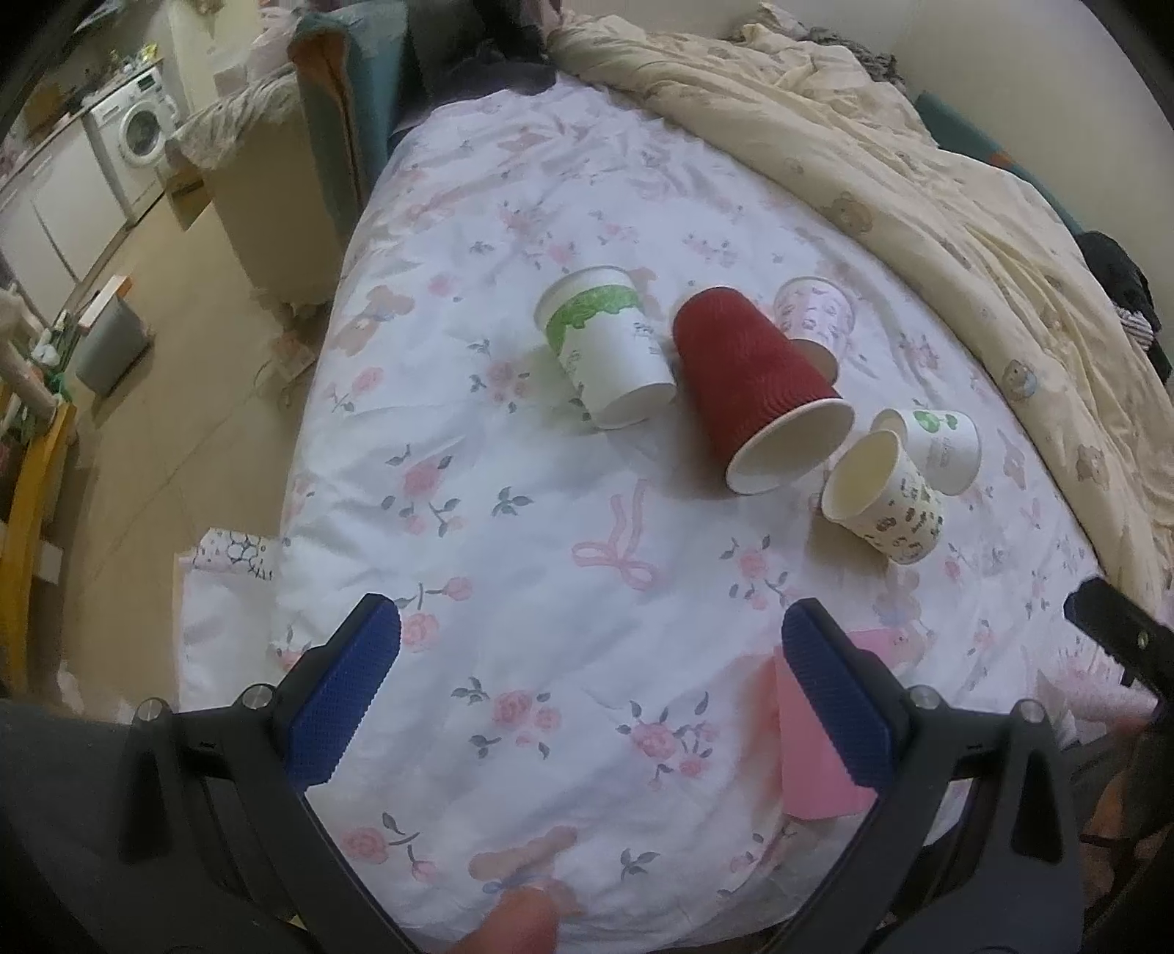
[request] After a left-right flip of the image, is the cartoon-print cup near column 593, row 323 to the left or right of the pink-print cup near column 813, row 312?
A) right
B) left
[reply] A)
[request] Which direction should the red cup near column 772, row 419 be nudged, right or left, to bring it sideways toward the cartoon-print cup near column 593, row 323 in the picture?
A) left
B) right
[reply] A)
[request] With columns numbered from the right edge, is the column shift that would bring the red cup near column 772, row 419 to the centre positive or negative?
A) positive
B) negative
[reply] A)
